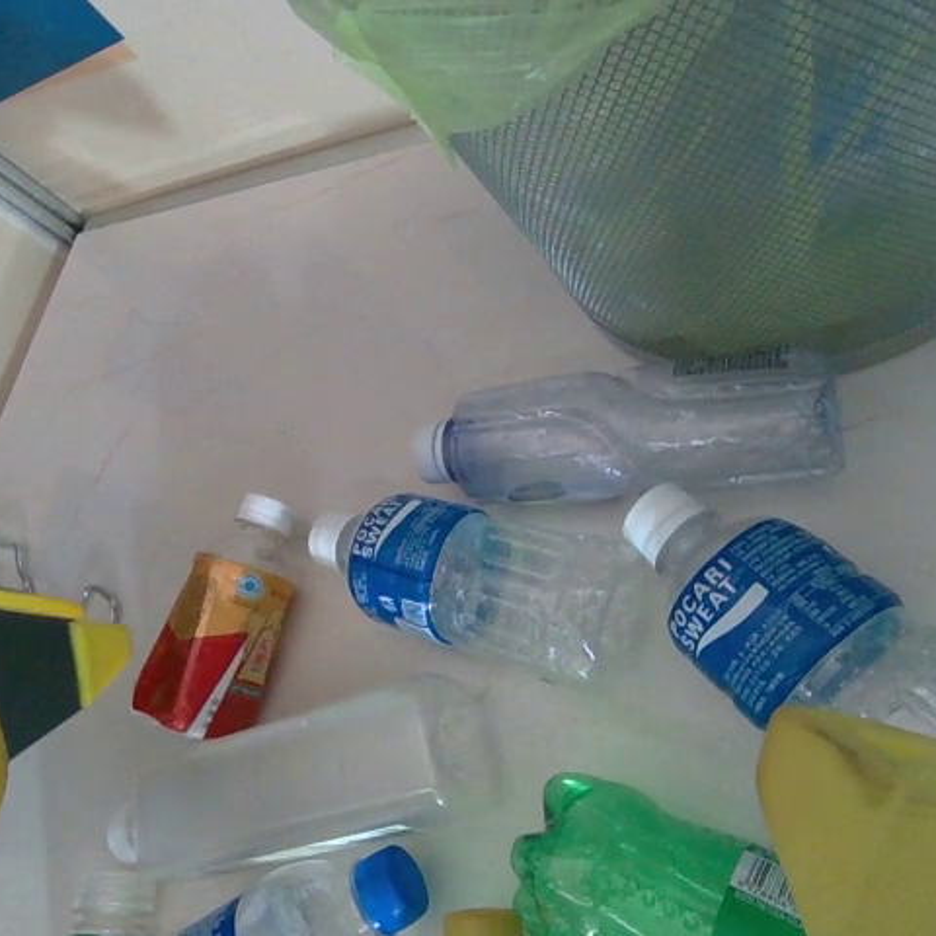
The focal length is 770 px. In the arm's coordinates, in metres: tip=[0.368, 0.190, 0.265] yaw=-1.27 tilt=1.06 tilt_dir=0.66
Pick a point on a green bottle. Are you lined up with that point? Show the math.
Green bottle: at (615, 866)
Spot straight below the gripper: (722, 823)
Error right in the picture ≈ -0.031 m
Error up in the picture ≈ -0.012 m
Picture right, in the arm's axes = (cos(yaw), sin(yaw)) = (cos(-1.27), sin(-1.27)) = (0.296, -0.955)
Picture up, in the arm's axes = (-sin(yaw), cos(yaw)) = (0.955, 0.296)
Move = error right × picture right + error up × picture up = -0.031 × (0.296, -0.955) + (-0.012) × (0.955, 0.296) = (-0.021, 0.026) m
New position = tip + move = (0.368, 0.190) + (-0.021, 0.026) = (0.347, 0.216) m
Length of the move = √((-0.021)² + 0.026²) = 0.033 m
Lined up (within 0.02 m)? 0.033 ≥ 0.02, so no
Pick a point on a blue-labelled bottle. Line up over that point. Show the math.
Blue-labelled bottle: at (775, 615)
Spot straight below the gripper: (722, 823)
Error right in the picture ≈ 0.033 m
Error up in the picture ≈ 0.059 m
Picture right, in the arm's axes = (cos(yaw), sin(yaw)) = (cos(-1.27), sin(-1.27)) = (0.296, -0.955)
Picture up, in the arm's axes = (-sin(yaw), cos(yaw)) = (0.955, 0.296)
Move = error right × picture right + error up × picture up = 0.033 × (0.296, -0.955) + 0.059 × (0.955, 0.296) = (0.066, -0.014) m
New position = tip + move = (0.368, 0.190) + (0.066, -0.014) = (0.434, 0.176) m
Length of the move = √(0.066² + (-0.014)²) = 0.067 m
Lined up before the move (within 0.02 m)? 0.067 ≥ 0.02, so no
